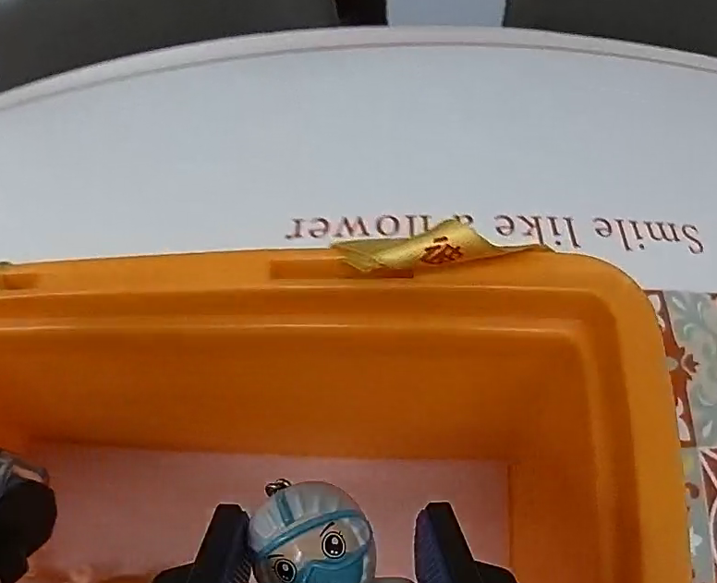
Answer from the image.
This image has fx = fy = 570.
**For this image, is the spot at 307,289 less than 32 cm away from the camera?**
yes

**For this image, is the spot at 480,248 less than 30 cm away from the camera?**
yes

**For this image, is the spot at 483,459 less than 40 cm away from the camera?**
yes

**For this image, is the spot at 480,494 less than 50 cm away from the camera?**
yes

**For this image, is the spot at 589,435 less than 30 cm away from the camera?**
yes

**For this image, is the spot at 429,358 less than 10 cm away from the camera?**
no

